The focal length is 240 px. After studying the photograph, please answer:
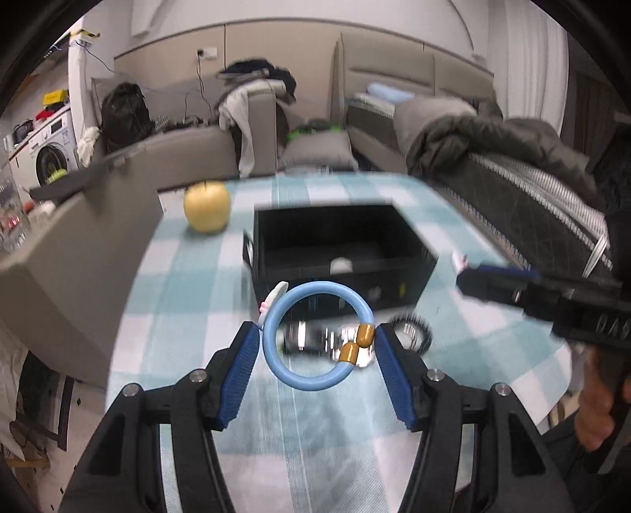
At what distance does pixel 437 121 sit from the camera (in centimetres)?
67.5

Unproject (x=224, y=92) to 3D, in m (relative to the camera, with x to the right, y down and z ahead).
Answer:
(-0.505, -0.980, 1.016)

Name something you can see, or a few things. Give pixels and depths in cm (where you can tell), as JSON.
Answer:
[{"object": "yellow apple", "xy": [207, 211], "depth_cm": 30.5}, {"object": "dark quilt", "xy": [493, 142], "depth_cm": 49.8}, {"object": "black box", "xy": [339, 276]}, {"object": "light blue ring bracelet", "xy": [276, 363]}, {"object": "black toothed ring", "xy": [412, 336]}, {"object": "grey cabinet", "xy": [71, 268]}]

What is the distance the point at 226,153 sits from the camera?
1.142 m

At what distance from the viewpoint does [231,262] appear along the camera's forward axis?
302 mm

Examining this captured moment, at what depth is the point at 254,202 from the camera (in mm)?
419

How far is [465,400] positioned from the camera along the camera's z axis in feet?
0.206

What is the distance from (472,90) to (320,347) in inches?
105.62

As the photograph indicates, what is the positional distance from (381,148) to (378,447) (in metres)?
1.315

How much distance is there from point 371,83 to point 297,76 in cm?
56.9

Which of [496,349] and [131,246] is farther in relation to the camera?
[131,246]

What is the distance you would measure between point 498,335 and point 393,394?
246mm

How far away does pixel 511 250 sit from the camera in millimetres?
525

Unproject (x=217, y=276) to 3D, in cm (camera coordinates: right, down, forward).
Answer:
(-12.0, 1.0, 28.1)

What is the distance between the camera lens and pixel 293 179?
497mm

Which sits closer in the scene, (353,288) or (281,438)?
(281,438)

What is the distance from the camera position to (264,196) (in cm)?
43.7

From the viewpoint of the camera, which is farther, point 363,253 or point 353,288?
point 363,253
